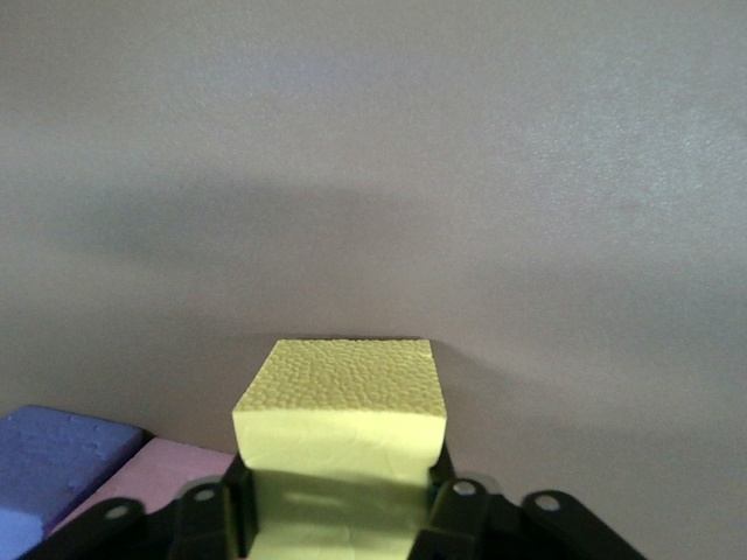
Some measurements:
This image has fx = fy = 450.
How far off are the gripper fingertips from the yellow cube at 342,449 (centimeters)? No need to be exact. 4 cm
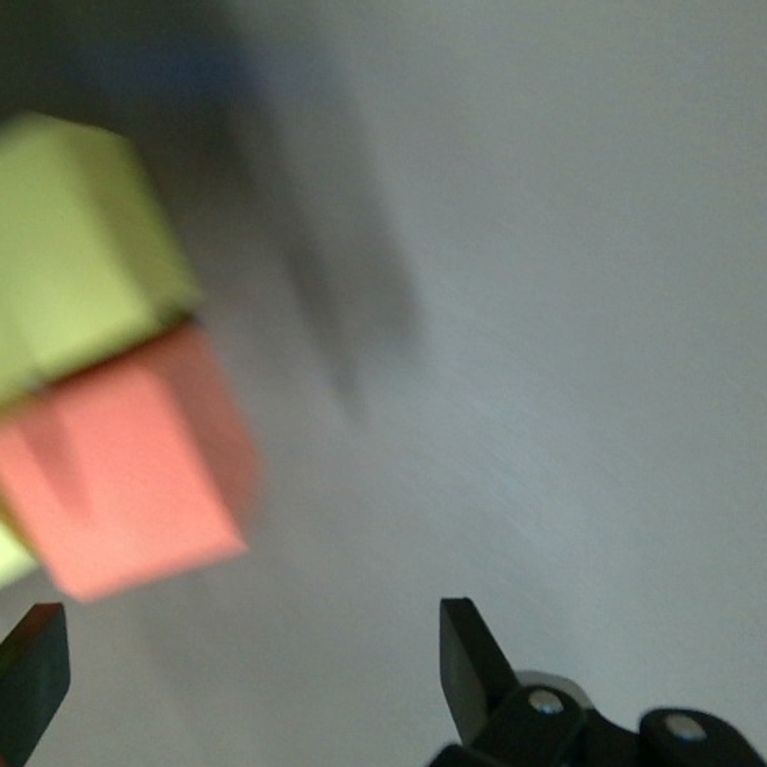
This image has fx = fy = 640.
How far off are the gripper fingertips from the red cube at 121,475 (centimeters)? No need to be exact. 5 cm
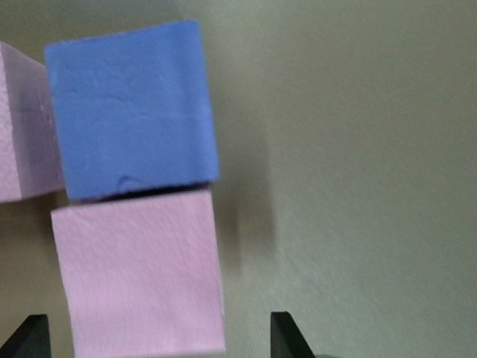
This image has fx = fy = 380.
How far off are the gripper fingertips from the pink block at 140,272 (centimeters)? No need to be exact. 4 cm
